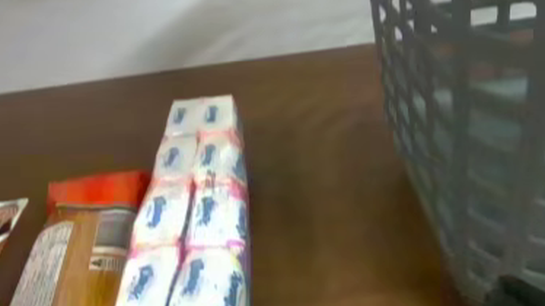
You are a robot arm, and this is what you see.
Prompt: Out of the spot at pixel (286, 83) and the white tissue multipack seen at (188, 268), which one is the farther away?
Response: the spot at pixel (286, 83)

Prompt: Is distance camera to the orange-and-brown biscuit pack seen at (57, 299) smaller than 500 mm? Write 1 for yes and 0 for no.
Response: 1

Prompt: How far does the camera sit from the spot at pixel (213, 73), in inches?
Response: 24 in

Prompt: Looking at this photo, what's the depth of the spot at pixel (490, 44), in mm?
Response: 172 mm

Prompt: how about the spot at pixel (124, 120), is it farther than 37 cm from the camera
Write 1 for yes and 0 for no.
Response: 1

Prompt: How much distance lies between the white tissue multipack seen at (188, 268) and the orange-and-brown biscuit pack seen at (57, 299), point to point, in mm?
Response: 95 mm

